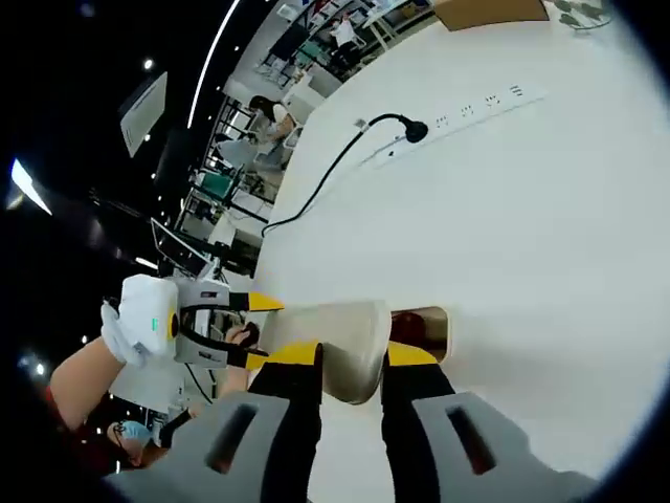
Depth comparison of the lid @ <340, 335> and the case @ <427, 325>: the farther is the case.
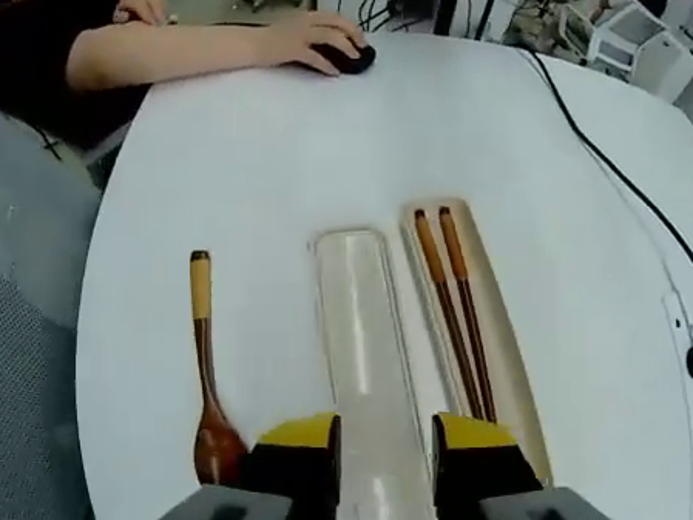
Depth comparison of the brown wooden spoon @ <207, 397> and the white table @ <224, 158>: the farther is the white table.
